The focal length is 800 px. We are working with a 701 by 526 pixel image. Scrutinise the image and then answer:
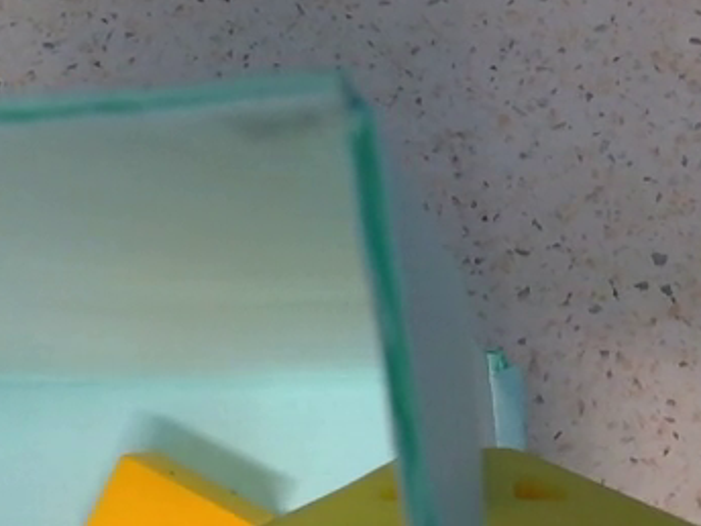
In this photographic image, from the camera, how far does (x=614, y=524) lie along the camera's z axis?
7.2 centimetres

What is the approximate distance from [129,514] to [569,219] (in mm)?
134

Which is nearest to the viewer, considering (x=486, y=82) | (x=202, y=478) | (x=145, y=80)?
(x=202, y=478)

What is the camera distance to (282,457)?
0.21 metres

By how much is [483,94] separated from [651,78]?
50 millimetres

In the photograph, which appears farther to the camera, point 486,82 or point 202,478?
point 486,82

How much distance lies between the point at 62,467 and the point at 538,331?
0.13m

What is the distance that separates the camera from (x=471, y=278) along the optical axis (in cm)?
22.1

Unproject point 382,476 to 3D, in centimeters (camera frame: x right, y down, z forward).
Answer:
(0.4, 2.2, 8.6)

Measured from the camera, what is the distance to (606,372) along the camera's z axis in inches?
8.13

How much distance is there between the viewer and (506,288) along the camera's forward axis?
0.22 m

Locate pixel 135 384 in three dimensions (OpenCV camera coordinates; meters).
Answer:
(-0.054, 0.031, 0.217)

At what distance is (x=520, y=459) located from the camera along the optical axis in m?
0.09

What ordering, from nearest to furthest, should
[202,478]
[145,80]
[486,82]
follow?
[202,478] → [486,82] → [145,80]

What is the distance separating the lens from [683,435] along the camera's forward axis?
0.651 ft

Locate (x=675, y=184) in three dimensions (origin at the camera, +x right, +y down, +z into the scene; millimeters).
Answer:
(92, -22, 215)

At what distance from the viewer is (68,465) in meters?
0.22

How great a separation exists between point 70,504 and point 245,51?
5.40 inches

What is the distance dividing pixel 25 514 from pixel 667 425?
16.4 cm

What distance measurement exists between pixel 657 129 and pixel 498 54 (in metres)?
0.05

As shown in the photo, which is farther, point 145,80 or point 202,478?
point 145,80

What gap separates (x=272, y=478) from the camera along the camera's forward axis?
8.22 inches
